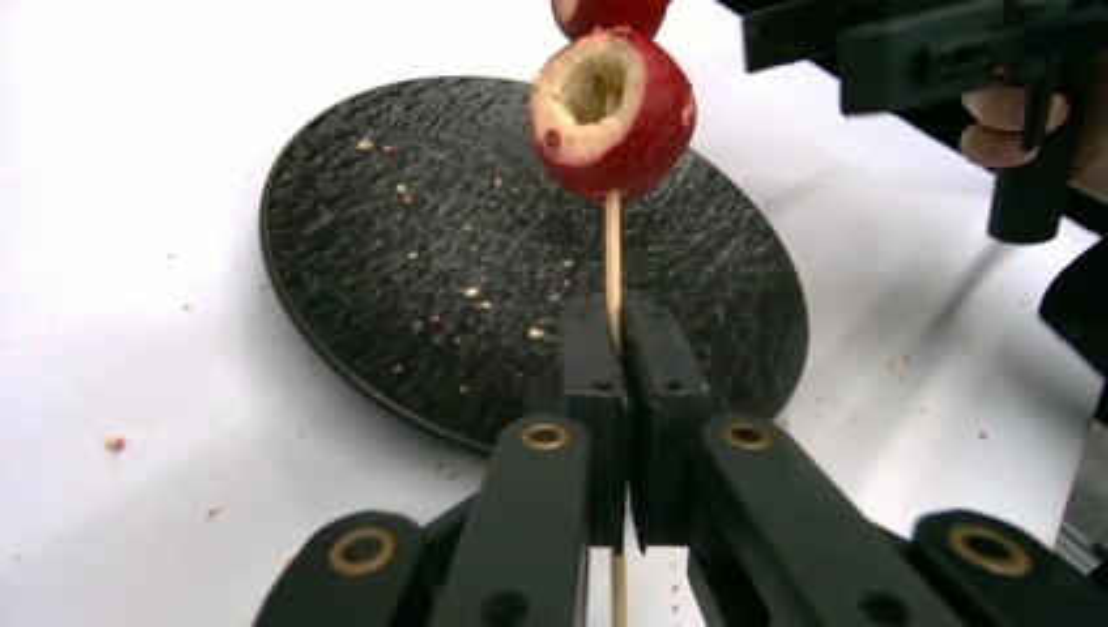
(1) What would you say the width of the glossy red fruit at x=612, y=103 is?
Solution: 2.6 centimeters
(2) What distance separates the black plate at x=429, y=275 from the camera?
(A) 19.9 centimeters
(B) 9.7 centimeters
Solution: (A)
